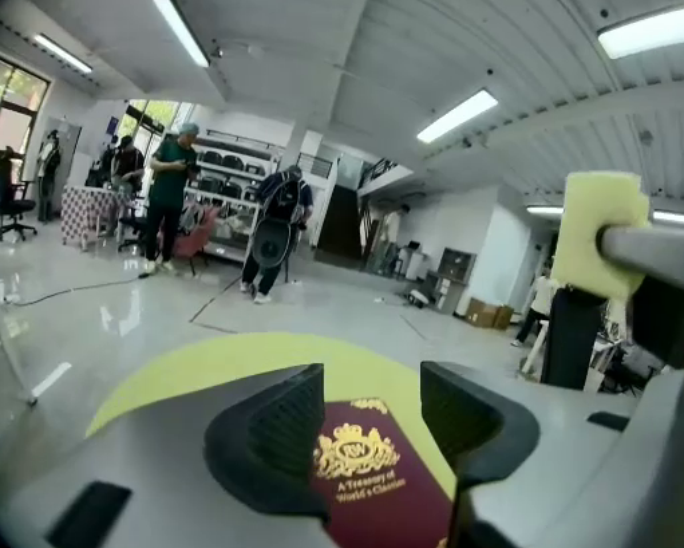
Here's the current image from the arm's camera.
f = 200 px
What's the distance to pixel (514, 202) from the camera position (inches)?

118.4 in

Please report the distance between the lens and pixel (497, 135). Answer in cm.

172.5 cm

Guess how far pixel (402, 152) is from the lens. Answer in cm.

337.9 cm

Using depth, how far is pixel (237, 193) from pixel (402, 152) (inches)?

118.1 in

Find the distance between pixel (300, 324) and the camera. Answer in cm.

194.1 cm

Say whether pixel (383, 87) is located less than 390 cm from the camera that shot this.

yes

